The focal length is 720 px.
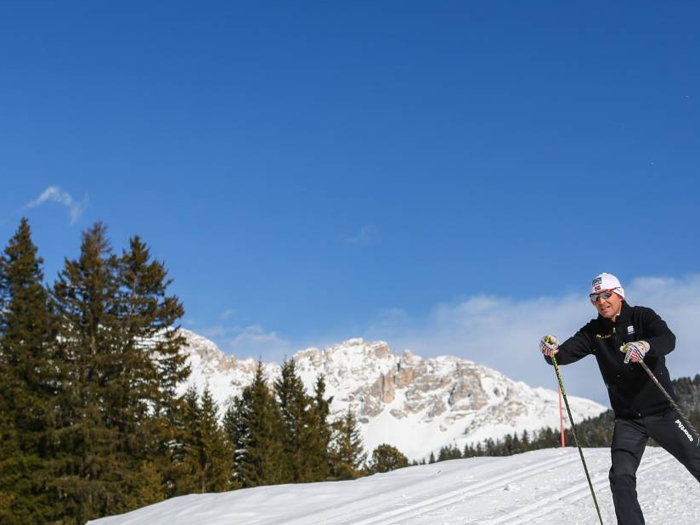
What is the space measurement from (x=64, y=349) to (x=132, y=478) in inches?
213

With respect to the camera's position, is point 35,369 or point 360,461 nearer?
point 35,369

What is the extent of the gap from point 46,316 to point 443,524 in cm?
2333

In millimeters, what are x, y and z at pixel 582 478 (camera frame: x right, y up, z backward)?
(3832, -3566, -11576)

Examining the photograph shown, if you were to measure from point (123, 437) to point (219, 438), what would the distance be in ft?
35.3

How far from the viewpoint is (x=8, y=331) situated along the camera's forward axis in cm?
2877

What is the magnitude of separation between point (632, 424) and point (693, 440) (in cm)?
47

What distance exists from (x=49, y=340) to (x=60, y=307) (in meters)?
1.38

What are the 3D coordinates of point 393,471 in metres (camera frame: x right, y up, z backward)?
(0.96, -4.61, -15.66)

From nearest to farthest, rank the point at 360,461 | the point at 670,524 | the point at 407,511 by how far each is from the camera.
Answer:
1. the point at 670,524
2. the point at 407,511
3. the point at 360,461

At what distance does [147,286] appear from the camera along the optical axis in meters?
30.6

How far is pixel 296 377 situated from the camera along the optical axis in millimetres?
45789

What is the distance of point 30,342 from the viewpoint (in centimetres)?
2829

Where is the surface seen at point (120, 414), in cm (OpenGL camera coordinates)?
(-867, -578, -2756)

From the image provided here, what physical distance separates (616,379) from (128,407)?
2471 centimetres

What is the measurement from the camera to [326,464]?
142ft

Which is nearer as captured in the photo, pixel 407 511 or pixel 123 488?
pixel 407 511

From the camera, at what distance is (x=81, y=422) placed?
86.1 ft

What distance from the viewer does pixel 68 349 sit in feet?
89.4

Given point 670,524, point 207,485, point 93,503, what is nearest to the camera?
point 670,524

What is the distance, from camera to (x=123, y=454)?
90.0 ft

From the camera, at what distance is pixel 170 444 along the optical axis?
96.8ft

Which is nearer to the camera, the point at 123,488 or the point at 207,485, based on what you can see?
the point at 123,488
